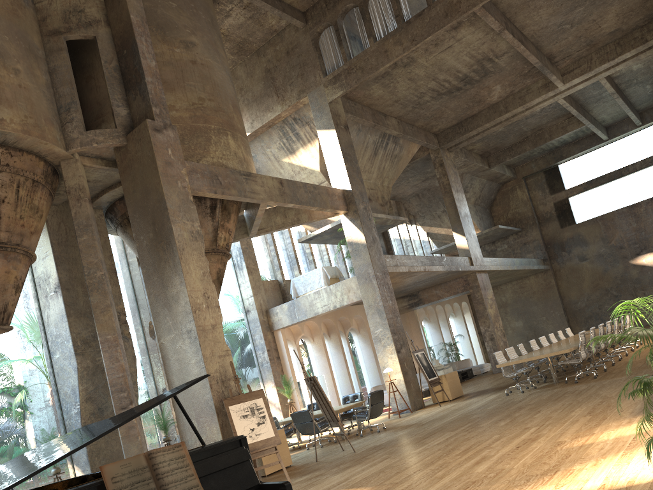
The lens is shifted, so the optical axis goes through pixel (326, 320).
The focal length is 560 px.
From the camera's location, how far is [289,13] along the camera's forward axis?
15.3m

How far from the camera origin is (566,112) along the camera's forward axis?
22.8 m

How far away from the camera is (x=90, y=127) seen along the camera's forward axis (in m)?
11.9

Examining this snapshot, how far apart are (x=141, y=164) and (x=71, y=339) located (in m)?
3.93

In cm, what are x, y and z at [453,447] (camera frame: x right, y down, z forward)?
(186, 185, 818)

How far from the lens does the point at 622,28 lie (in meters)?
16.9

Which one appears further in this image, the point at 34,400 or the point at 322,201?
the point at 34,400

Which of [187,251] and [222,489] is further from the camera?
[187,251]

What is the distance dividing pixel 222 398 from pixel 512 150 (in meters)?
20.8

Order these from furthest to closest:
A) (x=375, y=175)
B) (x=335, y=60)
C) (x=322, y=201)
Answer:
(x=375, y=175) > (x=335, y=60) > (x=322, y=201)

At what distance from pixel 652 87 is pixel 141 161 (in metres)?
21.8

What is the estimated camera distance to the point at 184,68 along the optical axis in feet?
39.9

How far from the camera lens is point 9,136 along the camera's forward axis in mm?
8790

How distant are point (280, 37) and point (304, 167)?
378 cm

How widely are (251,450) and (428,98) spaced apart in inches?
552

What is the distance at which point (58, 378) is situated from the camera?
11677 mm

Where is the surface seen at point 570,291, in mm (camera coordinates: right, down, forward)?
(12170, -1474, 27962)

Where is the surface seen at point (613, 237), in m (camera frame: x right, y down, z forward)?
(13.63, -3.94, 26.59)

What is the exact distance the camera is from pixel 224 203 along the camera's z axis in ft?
42.1

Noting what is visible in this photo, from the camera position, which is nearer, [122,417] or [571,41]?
[122,417]

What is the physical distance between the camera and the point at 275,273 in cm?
1923

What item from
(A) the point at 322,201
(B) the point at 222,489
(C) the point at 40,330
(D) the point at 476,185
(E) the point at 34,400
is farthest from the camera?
(E) the point at 34,400

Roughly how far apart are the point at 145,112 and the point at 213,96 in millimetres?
3017
